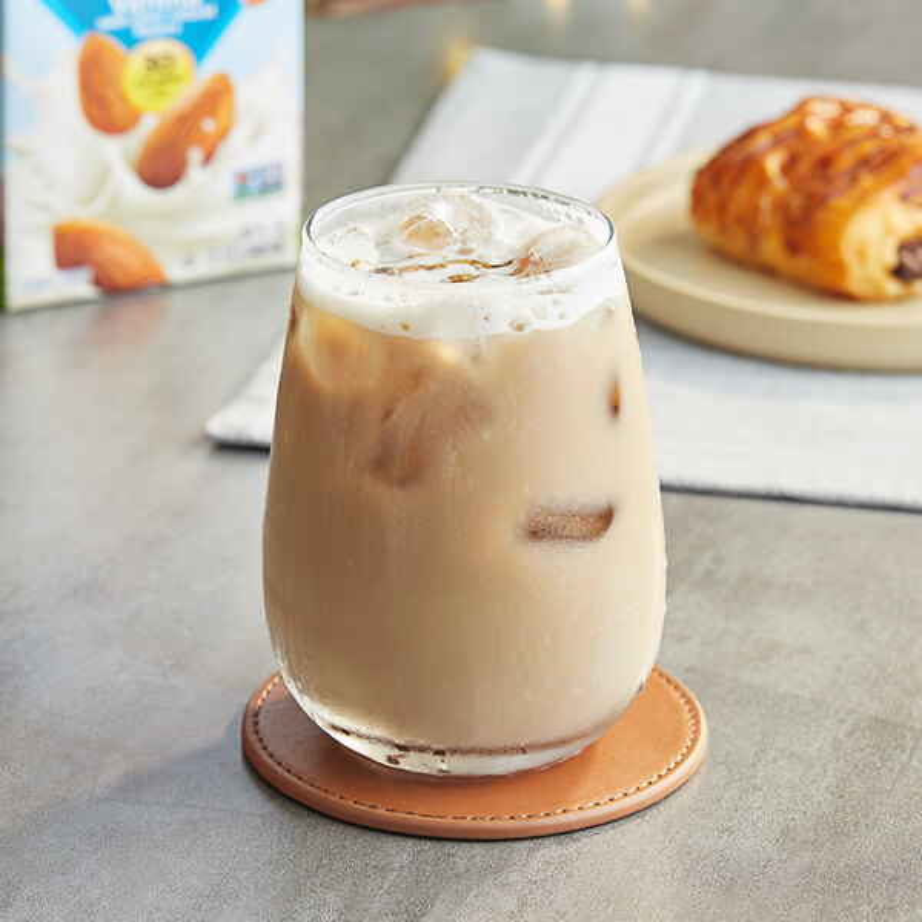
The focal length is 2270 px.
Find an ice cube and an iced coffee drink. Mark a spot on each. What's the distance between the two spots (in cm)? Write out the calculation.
Ice cube: pixel (424, 427), depth ≈ 46.2 cm
Iced coffee drink: pixel (463, 480), depth ≈ 46.4 cm
Offset in the image plane ≈ 1.3 cm
Depth offset = 46.4 − 46.2 = 0.2 cm
Straight-line distance = √(offset in the image plane² + depth offset²) = √(1.3² + 0.2²) = 1.3 cm
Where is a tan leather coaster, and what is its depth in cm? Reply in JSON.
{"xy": [483, 801], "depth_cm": 49.5}
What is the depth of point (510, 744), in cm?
48.8
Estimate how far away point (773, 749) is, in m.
0.527
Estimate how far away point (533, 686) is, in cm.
48.1
